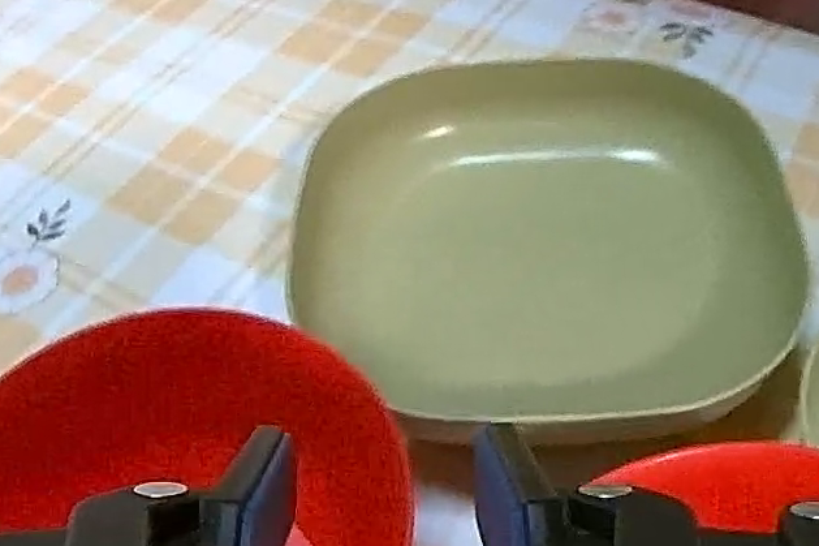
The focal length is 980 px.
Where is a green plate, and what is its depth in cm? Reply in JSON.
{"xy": [569, 250], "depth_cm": 31.0}
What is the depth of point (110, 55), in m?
0.434
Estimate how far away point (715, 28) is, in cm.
40.5
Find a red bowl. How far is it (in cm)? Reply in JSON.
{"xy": [142, 398], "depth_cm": 22.5}
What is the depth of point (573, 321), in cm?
29.2
